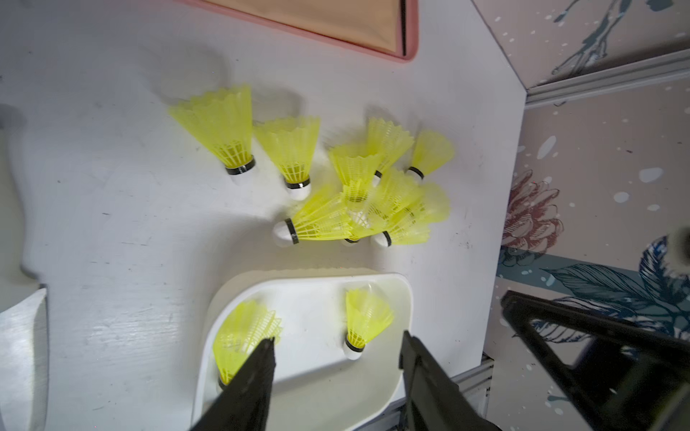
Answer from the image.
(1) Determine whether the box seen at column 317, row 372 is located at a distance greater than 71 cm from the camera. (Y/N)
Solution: N
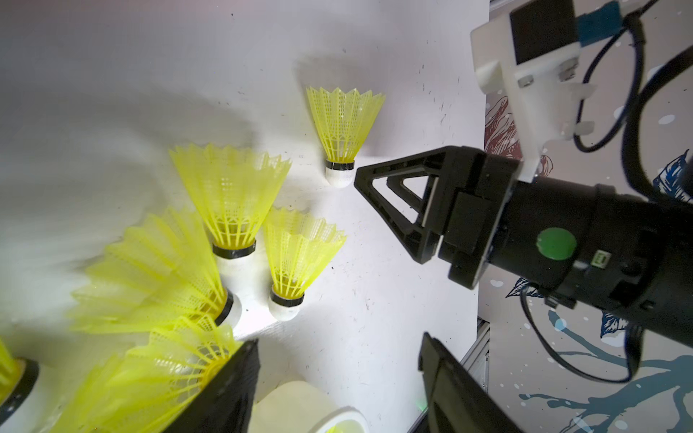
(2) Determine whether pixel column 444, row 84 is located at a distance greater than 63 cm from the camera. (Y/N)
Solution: N
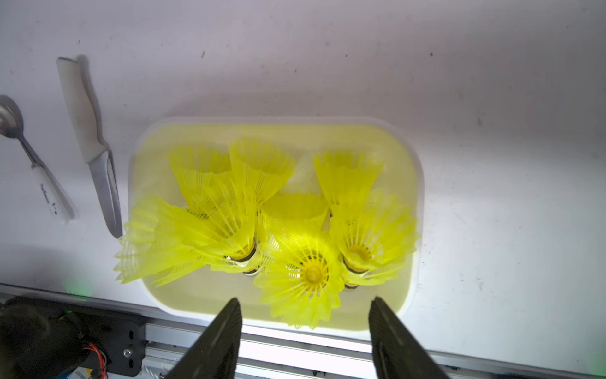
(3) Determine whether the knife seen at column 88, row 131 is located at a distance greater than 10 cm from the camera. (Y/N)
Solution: Y
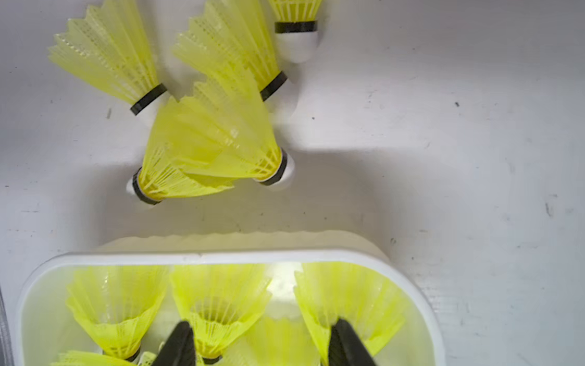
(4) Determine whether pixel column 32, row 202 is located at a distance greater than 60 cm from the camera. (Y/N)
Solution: N
